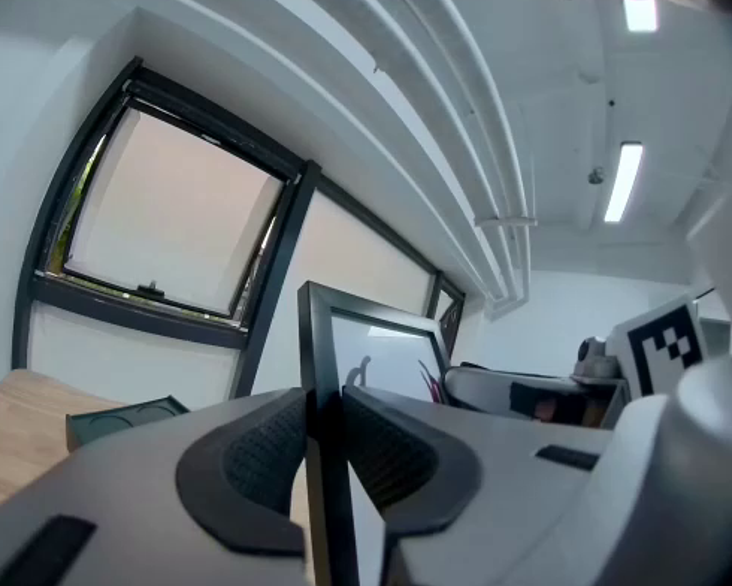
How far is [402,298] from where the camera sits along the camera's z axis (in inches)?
73.57

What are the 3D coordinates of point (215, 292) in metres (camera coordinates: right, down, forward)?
(-0.683, 0.001, 0.887)

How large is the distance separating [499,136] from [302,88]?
0.820 m

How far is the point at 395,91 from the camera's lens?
2.362 ft

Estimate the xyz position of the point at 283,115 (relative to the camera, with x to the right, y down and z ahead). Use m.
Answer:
(-0.290, -0.678, 0.676)

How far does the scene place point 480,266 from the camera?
2.312 meters

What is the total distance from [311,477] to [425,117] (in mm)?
1120

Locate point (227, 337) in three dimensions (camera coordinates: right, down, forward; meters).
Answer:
(-0.549, 0.185, 0.791)

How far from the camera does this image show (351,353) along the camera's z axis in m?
0.136

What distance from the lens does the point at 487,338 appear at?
11.173ft

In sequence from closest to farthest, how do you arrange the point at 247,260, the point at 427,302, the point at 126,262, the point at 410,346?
the point at 410,346, the point at 126,262, the point at 247,260, the point at 427,302

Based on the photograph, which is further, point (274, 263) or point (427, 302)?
point (427, 302)

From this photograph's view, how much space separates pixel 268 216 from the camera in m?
0.958

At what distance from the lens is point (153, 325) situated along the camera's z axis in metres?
0.571

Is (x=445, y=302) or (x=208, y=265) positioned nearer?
(x=208, y=265)

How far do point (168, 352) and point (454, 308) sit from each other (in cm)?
292.7

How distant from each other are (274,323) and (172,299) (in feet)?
1.560

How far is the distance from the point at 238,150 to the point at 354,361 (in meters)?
0.968

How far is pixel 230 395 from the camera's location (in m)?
0.831

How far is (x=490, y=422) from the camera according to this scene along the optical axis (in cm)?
7.7

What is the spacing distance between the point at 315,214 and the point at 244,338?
0.712 metres

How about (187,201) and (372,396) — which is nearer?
(372,396)

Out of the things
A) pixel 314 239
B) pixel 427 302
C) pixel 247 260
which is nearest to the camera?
pixel 247 260
